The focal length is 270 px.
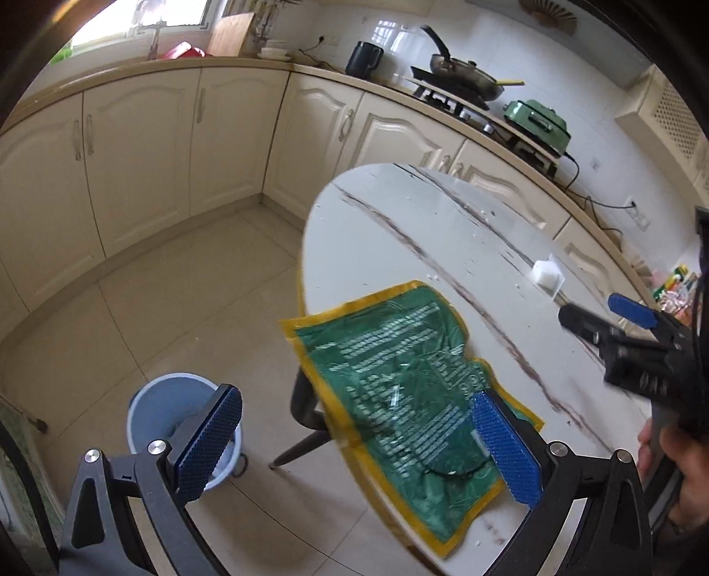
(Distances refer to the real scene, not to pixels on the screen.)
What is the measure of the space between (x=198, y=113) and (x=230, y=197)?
1.556 ft

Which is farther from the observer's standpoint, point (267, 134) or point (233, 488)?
point (267, 134)

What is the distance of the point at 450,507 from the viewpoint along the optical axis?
12.6cm

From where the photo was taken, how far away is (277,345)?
3.146ft

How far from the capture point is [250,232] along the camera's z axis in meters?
1.269

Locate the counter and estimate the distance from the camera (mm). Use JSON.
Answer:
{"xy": [325, 72], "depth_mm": 757}

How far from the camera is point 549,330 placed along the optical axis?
0.963 feet

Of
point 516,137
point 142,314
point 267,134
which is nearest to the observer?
point 516,137

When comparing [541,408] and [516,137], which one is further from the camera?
[516,137]

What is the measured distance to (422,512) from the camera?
12.0 cm

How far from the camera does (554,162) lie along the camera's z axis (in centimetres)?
65.9

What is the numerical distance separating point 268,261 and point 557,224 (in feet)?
3.659

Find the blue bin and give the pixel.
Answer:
[177,412]

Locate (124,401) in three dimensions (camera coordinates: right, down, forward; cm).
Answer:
(-71.8, 28.5, 62.3)

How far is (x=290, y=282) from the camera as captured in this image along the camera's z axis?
1157 millimetres

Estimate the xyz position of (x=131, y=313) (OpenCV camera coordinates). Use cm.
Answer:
(-82.4, 1.3, 80.0)

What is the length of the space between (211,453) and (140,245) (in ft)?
3.745

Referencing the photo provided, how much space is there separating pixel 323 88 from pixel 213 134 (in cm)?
43.8

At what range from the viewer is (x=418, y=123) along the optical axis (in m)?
0.727

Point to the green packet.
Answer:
(399,377)
